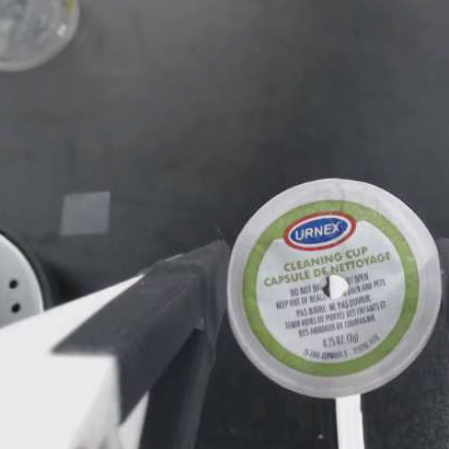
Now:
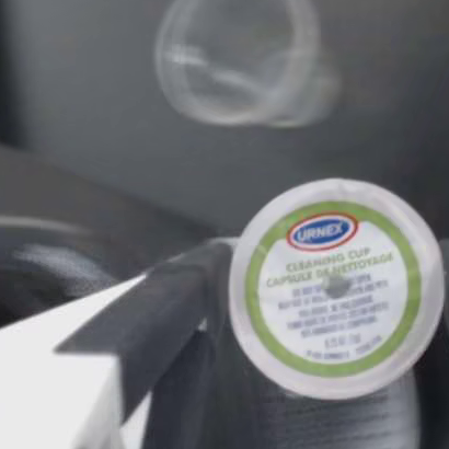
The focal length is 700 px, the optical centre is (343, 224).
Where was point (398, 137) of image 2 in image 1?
[126, 115]
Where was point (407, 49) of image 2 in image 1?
[167, 12]
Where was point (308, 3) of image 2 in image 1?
out of view
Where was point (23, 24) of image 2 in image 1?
out of view
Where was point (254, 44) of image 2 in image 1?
out of view
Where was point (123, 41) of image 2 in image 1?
out of view
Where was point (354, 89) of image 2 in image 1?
[83, 43]
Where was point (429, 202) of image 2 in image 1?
[148, 206]
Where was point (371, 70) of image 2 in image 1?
[113, 25]
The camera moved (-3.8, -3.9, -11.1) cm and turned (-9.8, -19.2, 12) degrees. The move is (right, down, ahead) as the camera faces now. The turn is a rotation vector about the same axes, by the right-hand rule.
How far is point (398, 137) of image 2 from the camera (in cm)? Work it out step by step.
In image 1: (126, 115)
Lens distortion: small
Corrected for the turn = (126, 115) rotated by (9.8, 19.2, -12) degrees = (333, 20)
Parallax in y = 20 - 137 = -117 px
Pixels from centre = 20 - 224 = -204 px
Depth = (focal length * move down - pixels from centre * move ahead) / parallax = (700 * (-3.9) - (-204) * (-11.1)) / (-117) = (-2730 - 2264.4) / (-117) = -4994.4 / (-117) = 42.7 cm
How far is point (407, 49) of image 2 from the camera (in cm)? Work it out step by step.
In image 1: (167, 12)
Lens distortion: small
Corrected for the turn = (167, 12) rotated by (9.8, 19.2, -12) degrees = (347, -97)
Parallax in y = -97 - 49 = -146 px
Pixels from centre = -97 - 224 = -321 px
Depth = (focal length * move down - pixels from centre * move ahead) / parallax = (700 * (-3.9) - (-321) * (-11.1)) / (-146) = (-2730 - 3563.1) / (-146) = -6293.1 / (-146) = 43.1 cm
